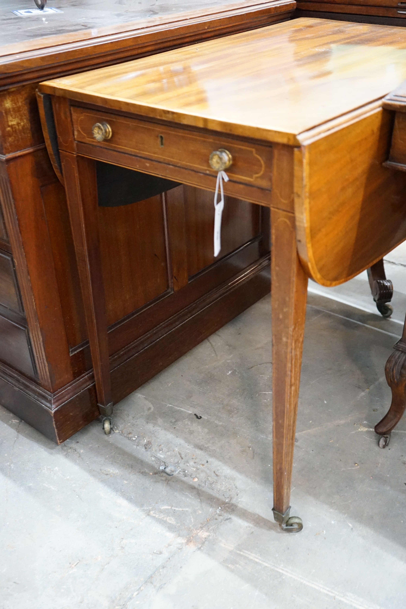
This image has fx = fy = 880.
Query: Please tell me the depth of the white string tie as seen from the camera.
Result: Looks like 1.67 m.
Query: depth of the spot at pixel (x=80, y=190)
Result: Somewhere near 1.93 m.
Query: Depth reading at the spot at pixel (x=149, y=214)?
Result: 2.26 m from the camera.
